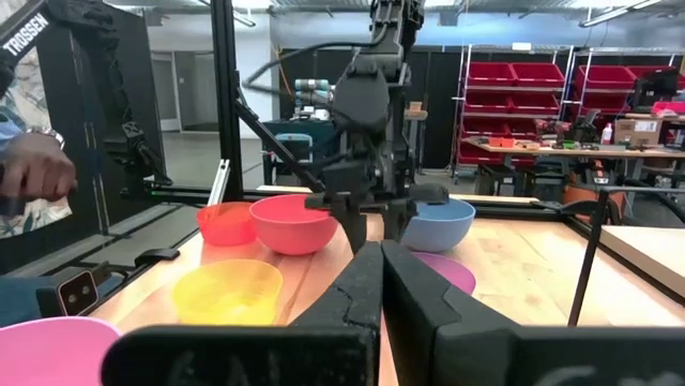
1. Need depth of the spot at pixel column 460, row 115 from the camera. (Unit: centimeters) No need to be exact. Return JSON.
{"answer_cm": 366}
2. which one is more distant the spot at pixel column 257, row 239 or the spot at pixel column 597, row 138
Return JSON.
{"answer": "spot at pixel column 597, row 138"}
3. I'm wondering how far the spot at pixel column 126, row 238 is from the spot at pixel column 228, row 323. (Unit: centimeters) No need to be exact. Return JSON.
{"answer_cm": 261}
4. More than 100 centimeters between the camera and the spot at pixel column 645, row 166? Return JSON.
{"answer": true}
5. Compute the norm of the vector from the spot at pixel column 597, row 138 to the spot at pixel column 643, row 43. (Unit: centimeters) No need to be exact. Return JSON.
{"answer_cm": 204}
6. What distance is the spot at pixel column 643, row 43 from the camera at? (Unit: centimeters) No need to be exact. Return JSON.
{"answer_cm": 394}
7. The spot at pixel column 228, row 323 vs the spot at pixel column 126, row 238: is the first one farther from the camera? Return JSON.
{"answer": false}
8. Now find how far the spot at pixel column 257, row 239 is from the spot at pixel column 645, row 166. (Unit: centimeters) No need to be exact. Return JSON.
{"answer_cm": 356}
